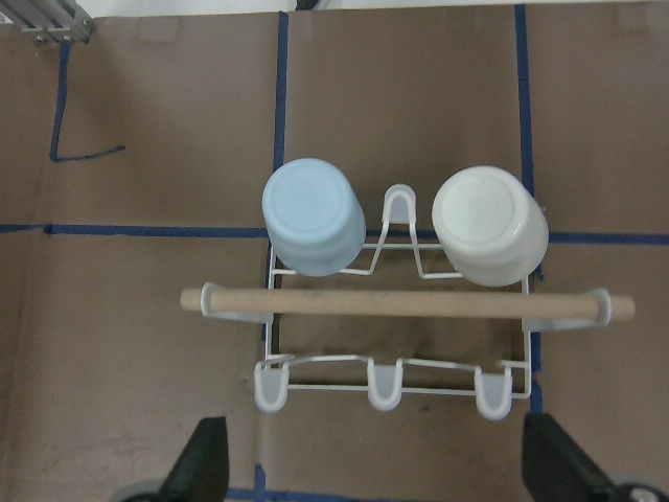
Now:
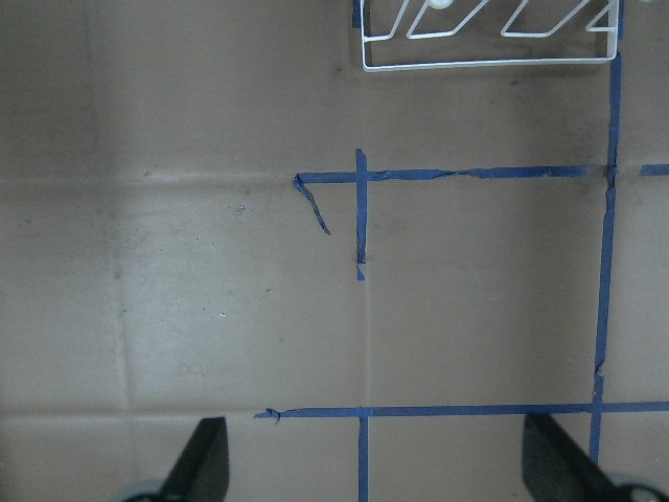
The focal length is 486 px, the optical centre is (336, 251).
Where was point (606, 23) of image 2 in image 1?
[522, 358]
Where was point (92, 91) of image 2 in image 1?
[14, 379]
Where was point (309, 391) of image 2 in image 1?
out of view
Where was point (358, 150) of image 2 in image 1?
[258, 466]
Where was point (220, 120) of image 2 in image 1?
[125, 420]
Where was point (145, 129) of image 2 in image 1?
[54, 421]
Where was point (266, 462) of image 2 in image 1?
out of view
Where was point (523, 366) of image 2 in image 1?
out of view
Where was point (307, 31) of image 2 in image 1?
[220, 340]
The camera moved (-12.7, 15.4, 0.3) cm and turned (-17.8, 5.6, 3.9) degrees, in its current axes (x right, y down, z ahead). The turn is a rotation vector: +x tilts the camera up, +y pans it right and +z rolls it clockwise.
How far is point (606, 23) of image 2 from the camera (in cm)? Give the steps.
In image 1: (522, 358)
Lens distortion: small
Without the rotation = (522, 358) rotated by (17.8, -5.6, -3.9) degrees = (468, 194)
Parallax in y = 194 - 23 = 171 px
Pixels from centre = 194 - 251 = -57 px
Depth = (focal length × move down - pixels from centre × move ahead) / parallax = (486 × 15.4 - (-57) × 0.3) / 171 = (7484.4 - (-17.1)) / 171 = 7501.5 / 171 = 43.9 cm
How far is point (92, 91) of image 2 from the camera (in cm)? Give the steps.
In image 1: (14, 379)
Lens distortion: small
Without the rotation = (14, 379) rotated by (17.8, -5.6, -3.9) degrees = (-39, 252)
Parallax in y = 252 - 91 = 161 px
Pixels from centre = 252 - 251 = 1 px
Depth = (focal length × move down - pixels from centre × move ahead) / parallax = (486 × 15.4 - 1 × 0.3) / 161 = (7484.4 - 0.3) / 161 = 7484.1 / 161 = 46.5 cm
